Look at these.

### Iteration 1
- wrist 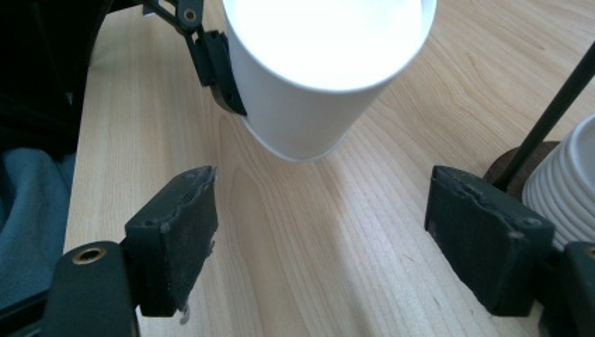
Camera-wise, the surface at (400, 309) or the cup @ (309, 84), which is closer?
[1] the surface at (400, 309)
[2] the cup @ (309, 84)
2
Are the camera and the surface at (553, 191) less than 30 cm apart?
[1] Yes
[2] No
1
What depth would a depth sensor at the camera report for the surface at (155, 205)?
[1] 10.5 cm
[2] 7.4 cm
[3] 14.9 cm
2

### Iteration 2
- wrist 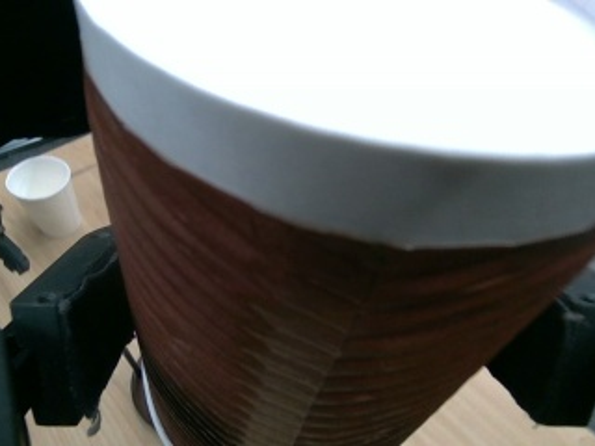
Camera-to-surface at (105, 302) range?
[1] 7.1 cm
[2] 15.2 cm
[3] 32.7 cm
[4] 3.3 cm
1
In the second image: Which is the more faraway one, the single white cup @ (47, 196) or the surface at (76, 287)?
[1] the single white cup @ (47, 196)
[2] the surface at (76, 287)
1

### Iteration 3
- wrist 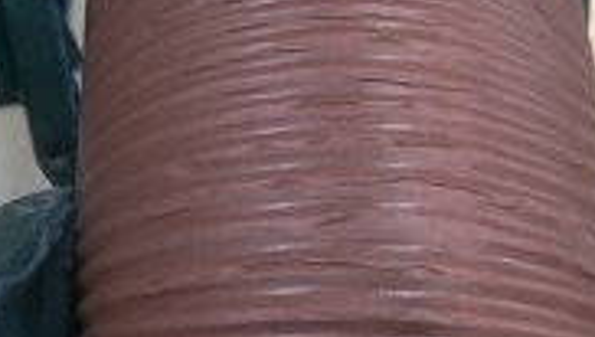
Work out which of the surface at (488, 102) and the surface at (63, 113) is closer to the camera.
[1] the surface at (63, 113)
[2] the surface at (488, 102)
2
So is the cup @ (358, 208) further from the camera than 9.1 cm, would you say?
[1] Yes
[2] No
2
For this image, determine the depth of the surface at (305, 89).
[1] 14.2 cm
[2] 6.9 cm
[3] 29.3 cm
2
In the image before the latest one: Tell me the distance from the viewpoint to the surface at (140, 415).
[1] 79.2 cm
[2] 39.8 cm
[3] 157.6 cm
2
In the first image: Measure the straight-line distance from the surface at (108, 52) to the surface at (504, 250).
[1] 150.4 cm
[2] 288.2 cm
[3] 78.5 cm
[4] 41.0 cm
4
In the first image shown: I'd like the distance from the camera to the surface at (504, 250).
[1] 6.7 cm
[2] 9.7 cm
1
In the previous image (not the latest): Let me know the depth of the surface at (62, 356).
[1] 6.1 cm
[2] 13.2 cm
1
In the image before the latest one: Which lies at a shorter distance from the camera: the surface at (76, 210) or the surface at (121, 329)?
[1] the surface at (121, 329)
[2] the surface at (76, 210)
1
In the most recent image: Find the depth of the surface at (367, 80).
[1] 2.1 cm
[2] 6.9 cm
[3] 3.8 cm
2
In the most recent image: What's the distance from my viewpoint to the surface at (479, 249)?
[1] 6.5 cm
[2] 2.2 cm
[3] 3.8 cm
1
